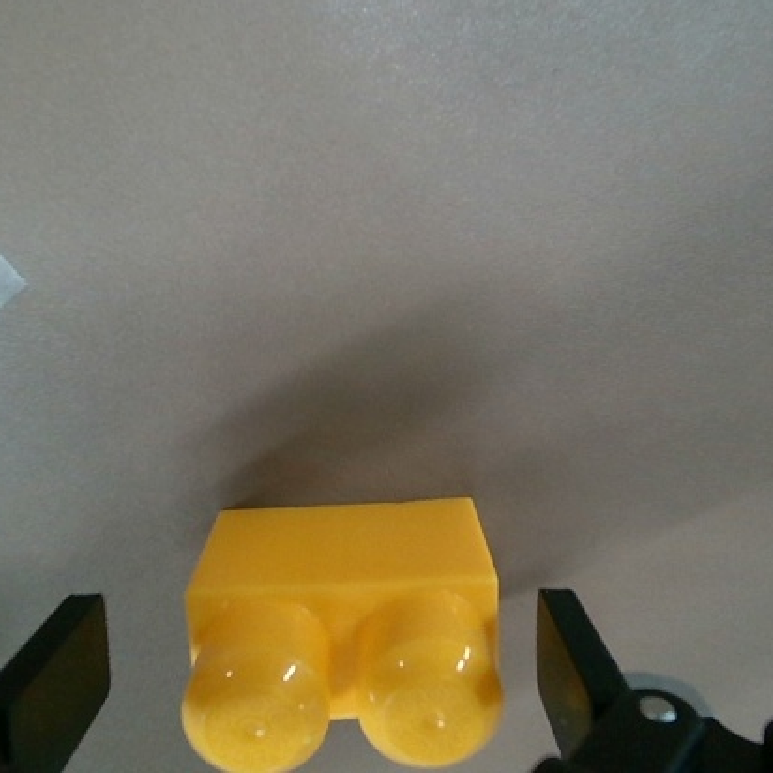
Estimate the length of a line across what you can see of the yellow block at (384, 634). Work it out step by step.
Real size: about 6.0 cm
Opposite edges: (193, 642), (496, 630)
Apparent size = sqrt((496 - 193)^2 + (642 - 630)^2) = 303 px
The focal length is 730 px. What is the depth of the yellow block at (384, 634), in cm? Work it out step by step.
Distance = focal length * real size / apparent size = 730 * 6.0 / 303 = 14.5 cm
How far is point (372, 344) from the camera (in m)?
0.171
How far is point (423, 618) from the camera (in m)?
0.138
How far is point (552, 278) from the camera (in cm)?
16.9
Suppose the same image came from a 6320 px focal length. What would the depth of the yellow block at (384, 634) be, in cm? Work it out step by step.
Distance = focal length * real size / apparent size = 6320 * 6.0 / 303 = 125.1 cm
